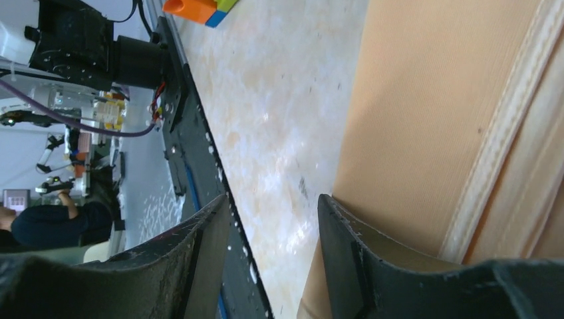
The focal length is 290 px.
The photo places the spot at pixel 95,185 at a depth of two hundred eighty-nine centimetres.
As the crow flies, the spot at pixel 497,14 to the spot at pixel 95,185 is three hundred forty-three centimetres.
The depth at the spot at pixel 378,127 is thirteen centimetres.
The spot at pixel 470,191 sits ten centimetres from the camera.
